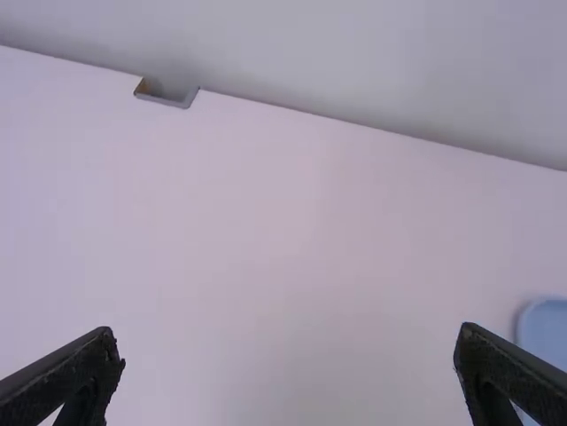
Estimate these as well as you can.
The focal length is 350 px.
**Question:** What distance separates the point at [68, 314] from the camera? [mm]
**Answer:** Roughly 259 mm

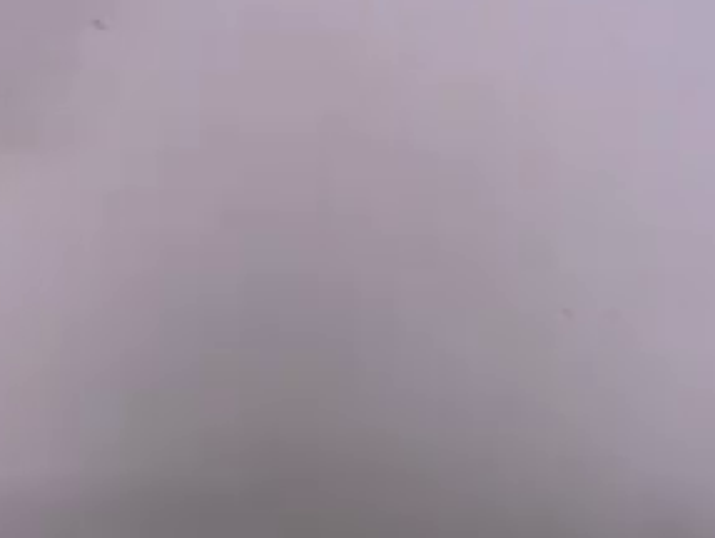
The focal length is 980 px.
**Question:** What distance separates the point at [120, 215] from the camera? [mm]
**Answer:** Roughly 112 mm

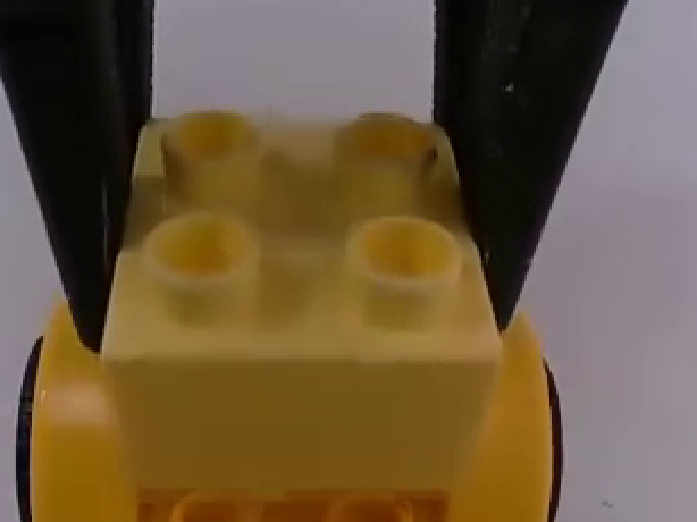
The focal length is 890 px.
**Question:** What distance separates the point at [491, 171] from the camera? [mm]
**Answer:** Roughly 82 mm

